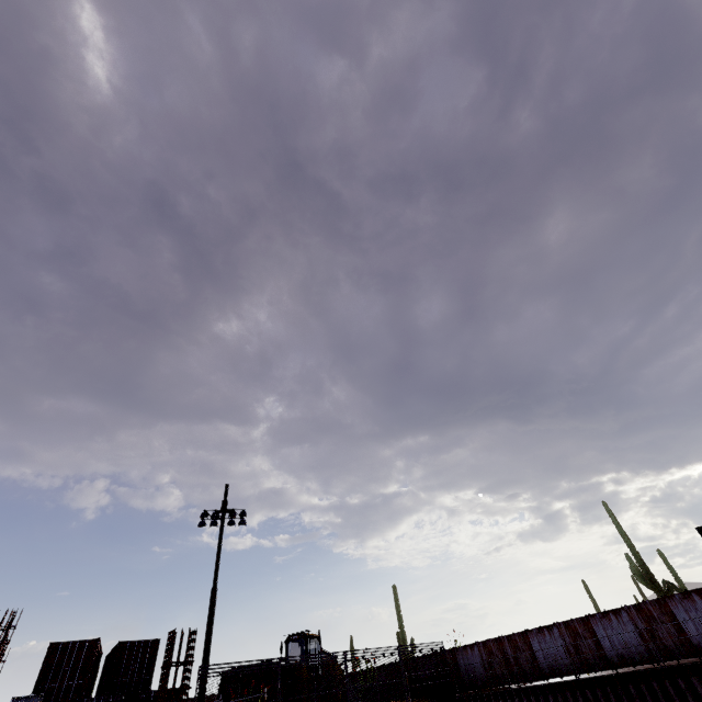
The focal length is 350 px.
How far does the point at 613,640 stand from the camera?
18.0m

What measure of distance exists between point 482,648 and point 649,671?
10.8 metres

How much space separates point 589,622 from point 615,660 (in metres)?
1.67

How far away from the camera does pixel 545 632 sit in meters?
20.5

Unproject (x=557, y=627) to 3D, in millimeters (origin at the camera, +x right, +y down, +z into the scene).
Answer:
(11836, 15855, 20094)

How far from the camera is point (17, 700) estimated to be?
1661 cm

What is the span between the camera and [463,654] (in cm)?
2388

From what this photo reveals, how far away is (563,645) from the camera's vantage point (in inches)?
773

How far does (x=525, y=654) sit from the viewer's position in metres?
20.9

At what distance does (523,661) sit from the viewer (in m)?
20.9

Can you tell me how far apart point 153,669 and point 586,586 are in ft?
149

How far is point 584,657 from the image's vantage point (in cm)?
1873

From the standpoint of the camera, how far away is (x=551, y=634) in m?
20.2

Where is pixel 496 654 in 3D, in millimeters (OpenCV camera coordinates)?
(9213, 19225, 22250)

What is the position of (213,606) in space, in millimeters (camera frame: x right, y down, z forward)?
(-7035, 13033, 17938)

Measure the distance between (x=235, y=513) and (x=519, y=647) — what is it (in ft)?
63.0

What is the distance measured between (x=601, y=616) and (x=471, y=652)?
9.33m
